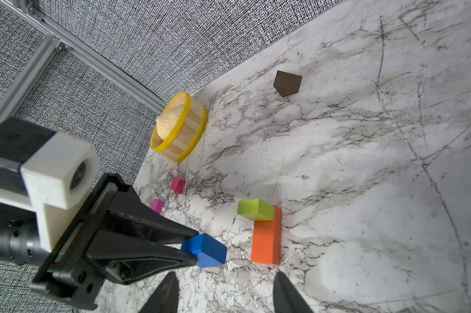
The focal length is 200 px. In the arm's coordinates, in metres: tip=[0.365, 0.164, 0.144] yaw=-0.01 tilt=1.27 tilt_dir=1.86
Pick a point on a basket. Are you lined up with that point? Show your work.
Basket: pixel (175, 148)
Where the gripper would land, going straight down: (330, 307)
Gap right in the image ≈ -0.240 m
Gap up in the image ≈ 0.316 m
Image right, in the arm's axes = (cos(yaw), sin(yaw)) = (cos(-0.01), sin(-0.01)) = (1.000, -0.010)
Image up, in the arm's axes = (-sin(yaw), cos(yaw)) = (0.010, 1.000)
Move = gap right * image right + gap up * image up = -0.240 * (1.000, -0.010) + 0.316 * (0.010, 1.000) = (-0.237, 0.318) m
New position = tip + move = (0.365, 0.164) + (-0.237, 0.318) = (0.128, 0.482) m
Length of the move = sqrt((-0.237)^2 + 0.318^2) = 0.397 m
Lined up (within 0.02 m)? 0.397 >= 0.02, so no
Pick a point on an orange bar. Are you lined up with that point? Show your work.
Orange bar: pixel (266, 240)
Where the gripper would land, going straight down: (330, 307)
Gap right in the image ≈ -0.044 m
Gap up in the image ≈ 0.062 m
Image right, in the arm's axes = (cos(yaw), sin(yaw)) = (cos(-0.01), sin(-0.01)) = (1.000, -0.010)
Image up, in the arm's axes = (-sin(yaw), cos(yaw)) = (0.010, 1.000)
Move = gap right * image right + gap up * image up = -0.044 * (1.000, -0.010) + 0.062 * (0.010, 1.000) = (-0.043, 0.062) m
New position = tip + move = (0.365, 0.164) + (-0.043, 0.062) = (0.322, 0.226) m
Length of the move = sqrt((-0.043)^2 + 0.062^2) = 0.075 m
Lined up (within 0.02 m)? 0.075 >= 0.02, so no
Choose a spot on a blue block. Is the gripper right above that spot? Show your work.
Blue block: pixel (209, 251)
Where the gripper would land, going straight down: (330, 307)
Gap right in the image ≈ -0.051 m
Gap up in the image ≈ 0.034 m
Image right, in the arm's axes = (cos(yaw), sin(yaw)) = (cos(-0.01), sin(-0.01)) = (1.000, -0.010)
Image up, in the arm's axes = (-sin(yaw), cos(yaw)) = (0.010, 1.000)
Move = gap right * image right + gap up * image up = -0.051 * (1.000, -0.010) + 0.034 * (0.010, 1.000) = (-0.051, 0.035) m
New position = tip + move = (0.365, 0.164) + (-0.051, 0.035) = (0.314, 0.199) m
Length of the move = sqrt((-0.051)^2 + 0.035^2) = 0.062 m
Lined up (within 0.02 m)? 0.062 >= 0.02, so no
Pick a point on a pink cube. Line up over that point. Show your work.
Pink cube: pixel (178, 185)
Where the gripper would land, going straight down: (330, 307)
Gap right in the image ≈ -0.246 m
Gap up in the image ≈ 0.232 m
Image right, in the arm's axes = (cos(yaw), sin(yaw)) = (cos(-0.01), sin(-0.01)) = (1.000, -0.010)
Image up, in the arm's axes = (-sin(yaw), cos(yaw)) = (0.010, 1.000)
Move = gap right * image right + gap up * image up = -0.246 * (1.000, -0.010) + 0.232 * (0.010, 1.000) = (-0.244, 0.234) m
New position = tip + move = (0.365, 0.164) + (-0.244, 0.234) = (0.121, 0.398) m
Length of the move = sqrt((-0.244)^2 + 0.234^2) = 0.338 m
Lined up already (within 0.02 m)? 0.338 >= 0.02, so no
